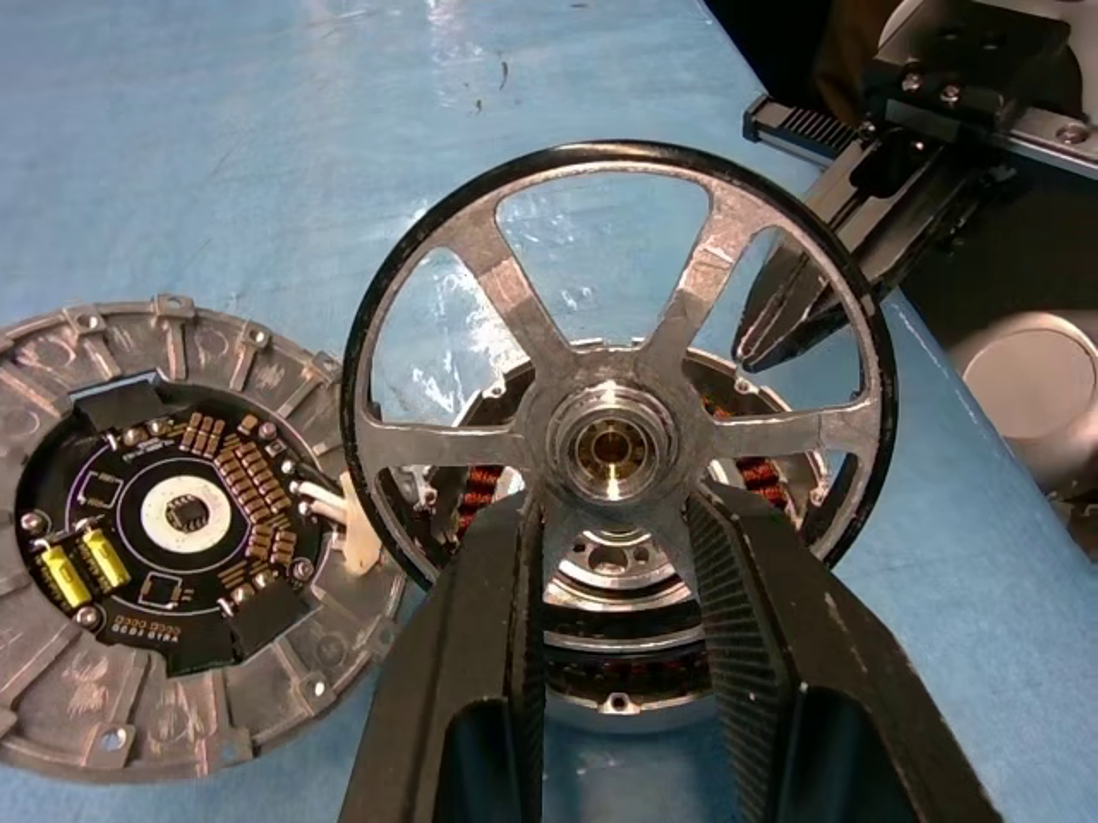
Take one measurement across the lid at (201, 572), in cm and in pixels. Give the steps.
Physical span ≈ 9.1 cm
Endpoints: (201, 309), (201, 775)
Span in pixels = 775 − 309 = 466 px
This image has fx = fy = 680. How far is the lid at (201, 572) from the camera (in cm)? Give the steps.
Depth = focal length × physical span ÷ span in pixels = 680 × 9.1 ÷ 466 = 13.3 cm
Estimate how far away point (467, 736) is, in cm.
6.2
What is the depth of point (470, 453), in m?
0.101
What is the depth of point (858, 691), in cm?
6.1
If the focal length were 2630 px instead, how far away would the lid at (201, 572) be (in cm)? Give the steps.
Depth = focal length × physical span ÷ span in pixels = 2630 × 9.1 ÷ 466 = 51.4 cm
